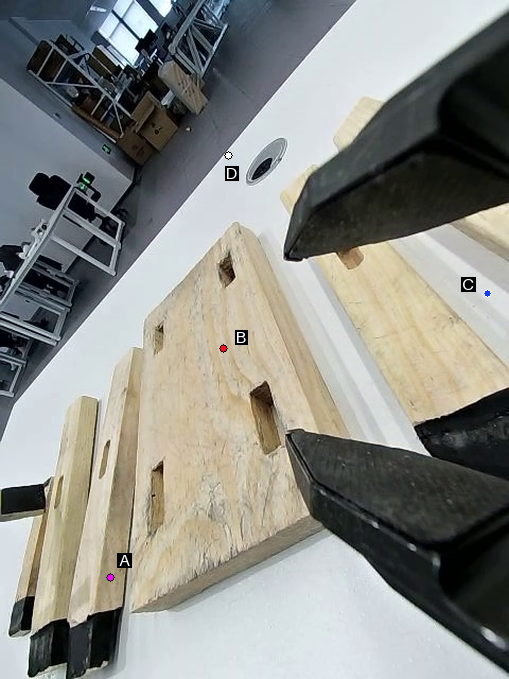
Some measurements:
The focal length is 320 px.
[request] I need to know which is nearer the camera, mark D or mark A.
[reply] For mark D versus mark A, closer to the camera is mark A.
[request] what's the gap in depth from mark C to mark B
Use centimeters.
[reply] Compared with mark C, mark B is farther from the lens by 7.0 centimeters.
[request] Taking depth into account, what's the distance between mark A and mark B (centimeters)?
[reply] Mark A and mark B are 16.2 centimeters apart.
